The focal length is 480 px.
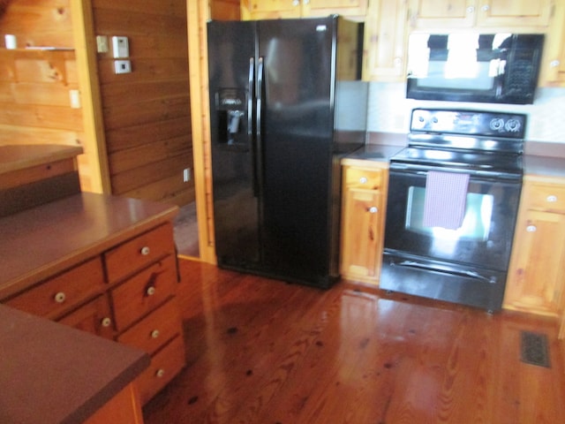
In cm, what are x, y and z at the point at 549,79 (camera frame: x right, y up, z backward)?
(145, 72, -261)

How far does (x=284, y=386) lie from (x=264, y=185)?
1.28 meters

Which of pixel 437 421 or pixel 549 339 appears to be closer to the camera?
pixel 437 421

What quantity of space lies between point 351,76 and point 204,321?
1.69m

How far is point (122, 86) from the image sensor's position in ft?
11.8

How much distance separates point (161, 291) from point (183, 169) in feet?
8.83

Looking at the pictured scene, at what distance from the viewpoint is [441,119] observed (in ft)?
10.2

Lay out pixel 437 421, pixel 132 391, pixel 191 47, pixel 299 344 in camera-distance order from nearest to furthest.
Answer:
pixel 132 391, pixel 437 421, pixel 299 344, pixel 191 47

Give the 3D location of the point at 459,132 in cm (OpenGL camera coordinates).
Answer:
(113, 51, -307)

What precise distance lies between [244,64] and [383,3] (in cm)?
89

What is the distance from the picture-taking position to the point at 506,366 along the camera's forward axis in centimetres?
234

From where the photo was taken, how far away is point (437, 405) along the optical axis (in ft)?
6.82

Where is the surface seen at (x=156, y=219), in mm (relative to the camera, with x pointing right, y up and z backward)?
(-493, -29, -1881)

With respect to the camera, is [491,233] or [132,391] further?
[491,233]

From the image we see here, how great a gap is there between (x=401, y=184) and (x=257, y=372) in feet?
4.37

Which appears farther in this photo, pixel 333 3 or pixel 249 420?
pixel 333 3

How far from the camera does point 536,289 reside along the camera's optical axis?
2.71 meters

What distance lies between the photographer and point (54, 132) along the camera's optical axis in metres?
3.61

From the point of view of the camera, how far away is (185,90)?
4422 mm

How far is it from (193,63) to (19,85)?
1.53 m

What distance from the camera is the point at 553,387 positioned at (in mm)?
2191

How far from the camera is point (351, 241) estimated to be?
3.08 meters

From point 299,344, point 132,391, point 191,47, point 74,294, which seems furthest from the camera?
point 191,47
